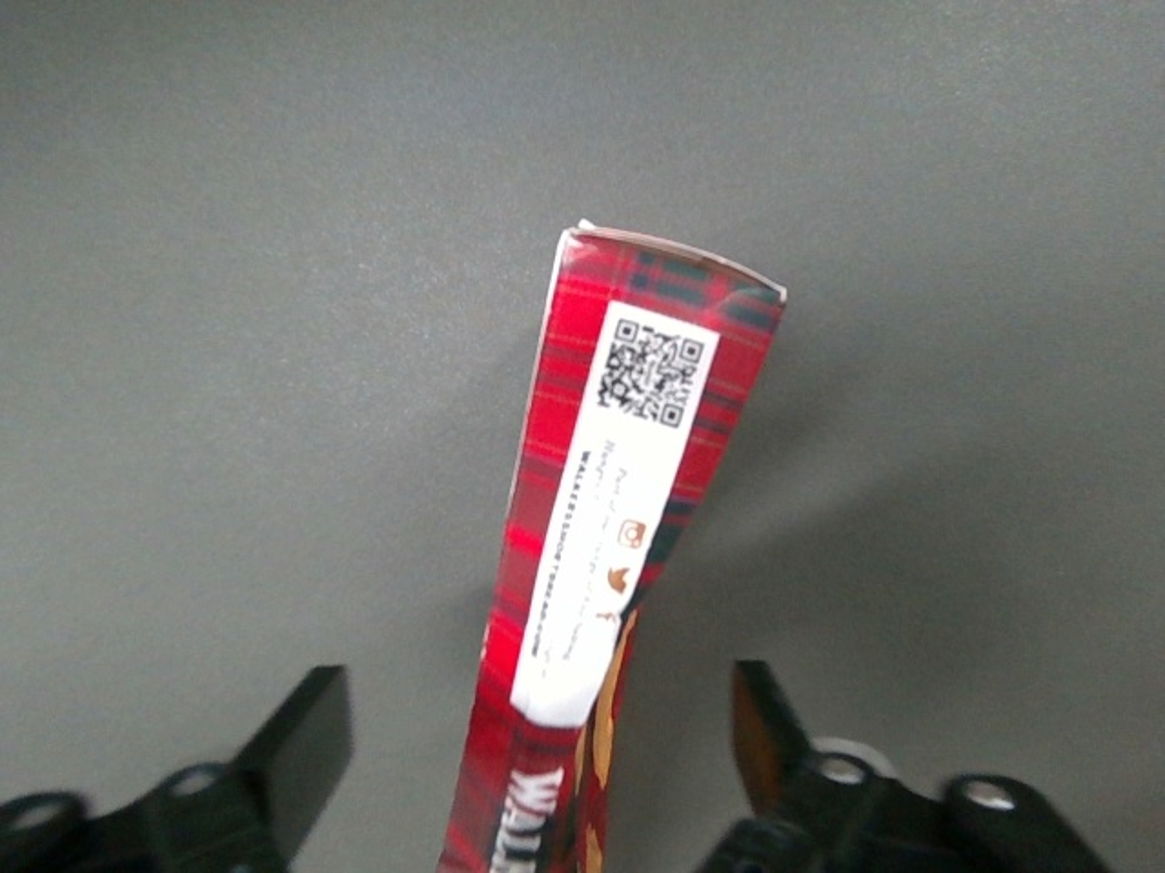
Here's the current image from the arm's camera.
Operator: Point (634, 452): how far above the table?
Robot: 105 mm.
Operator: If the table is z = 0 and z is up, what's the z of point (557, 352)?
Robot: 103 mm.
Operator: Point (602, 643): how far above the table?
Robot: 105 mm.
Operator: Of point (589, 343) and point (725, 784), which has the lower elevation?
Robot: Point (725, 784).
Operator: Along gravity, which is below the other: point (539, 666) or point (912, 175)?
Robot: Point (912, 175).
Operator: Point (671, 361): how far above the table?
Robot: 106 mm.
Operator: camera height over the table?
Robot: 222 mm.
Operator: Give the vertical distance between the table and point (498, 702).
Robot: 102 mm.
